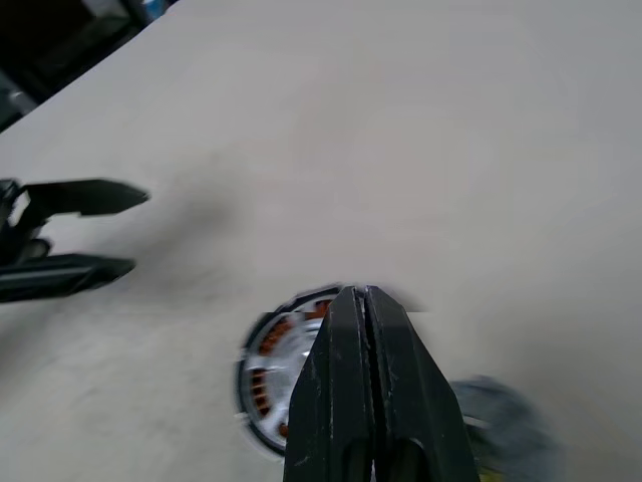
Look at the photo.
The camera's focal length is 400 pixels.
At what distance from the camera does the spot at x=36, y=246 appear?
I'd say 9.6 inches.

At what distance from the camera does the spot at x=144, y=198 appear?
I'd say 10.4 inches.

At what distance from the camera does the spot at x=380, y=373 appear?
I'd say 2.7 inches.

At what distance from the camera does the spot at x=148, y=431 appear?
I'd say 8.9 inches.

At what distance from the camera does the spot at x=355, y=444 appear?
I'd say 2.3 inches.

